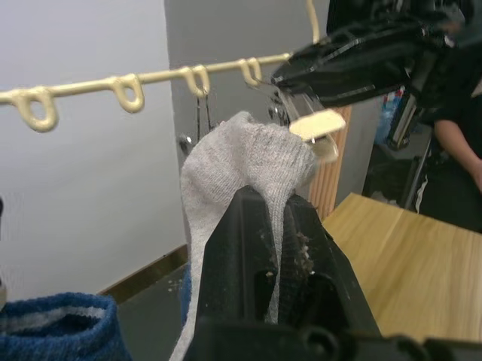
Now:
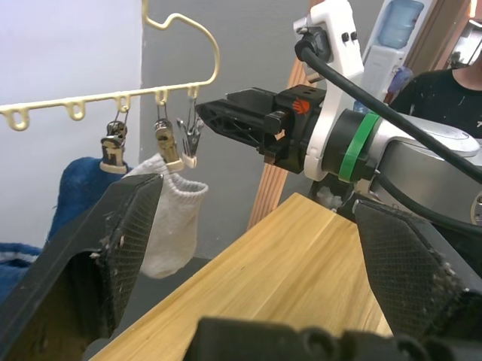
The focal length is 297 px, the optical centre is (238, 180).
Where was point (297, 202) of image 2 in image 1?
[356, 202]
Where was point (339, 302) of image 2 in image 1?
[436, 310]
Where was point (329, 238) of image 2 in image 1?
[403, 236]
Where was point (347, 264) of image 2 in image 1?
[433, 263]
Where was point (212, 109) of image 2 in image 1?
moved
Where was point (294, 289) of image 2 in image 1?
[374, 298]
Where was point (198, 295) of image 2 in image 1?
hidden
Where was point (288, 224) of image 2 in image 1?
[351, 226]
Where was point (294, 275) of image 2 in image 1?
[371, 282]
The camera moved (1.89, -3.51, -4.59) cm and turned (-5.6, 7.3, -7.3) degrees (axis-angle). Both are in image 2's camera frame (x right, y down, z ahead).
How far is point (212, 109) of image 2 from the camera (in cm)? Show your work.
In image 1: it moved, so can't triangulate
Estimated depth ≈ 23.4 cm
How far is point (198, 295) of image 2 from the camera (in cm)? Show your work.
In image 1: hidden, so can't triangulate
Estimated depth ≈ 37.8 cm
